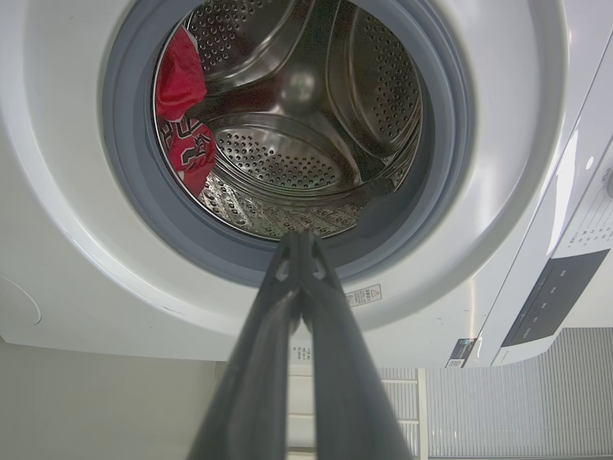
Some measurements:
(1) Would you say pixel (97,89) or pixel (76,257) is farther from the camera?
Solution: pixel (76,257)
(2) Report the depth value at pixel (478,202).
Solution: approx. 0.319 m
(3) how far apart pixel (27,116) and pixel (442,60)
Solution: approx. 0.378 m
(4) Tell me the distance from the camera to pixel (15,75).
Solution: approx. 0.264 m
(5) Tell me whether pixel (527,186) is closer to the camera than pixel (442,60). (yes/no)
Solution: no
(6) From this vantage point, how far off is pixel (27,116)?
Solution: approx. 0.288 m
